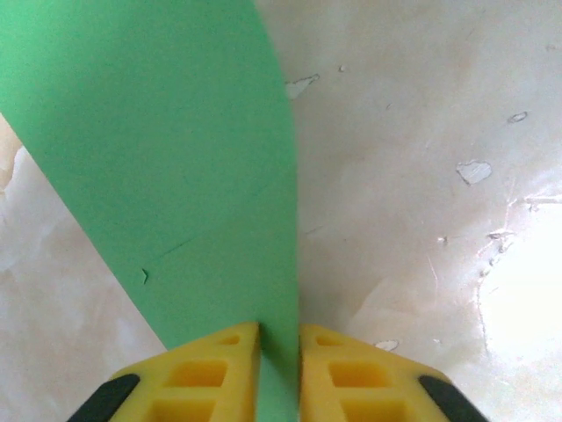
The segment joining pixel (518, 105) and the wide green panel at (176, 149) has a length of ninety-eight millimetres.
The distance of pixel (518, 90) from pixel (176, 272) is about one hundred thirteen millimetres.
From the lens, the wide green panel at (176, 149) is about one hundred thirteen millimetres away.
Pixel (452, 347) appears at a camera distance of ninety-six millimetres.
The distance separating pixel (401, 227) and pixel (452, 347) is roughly thirty-six millimetres.
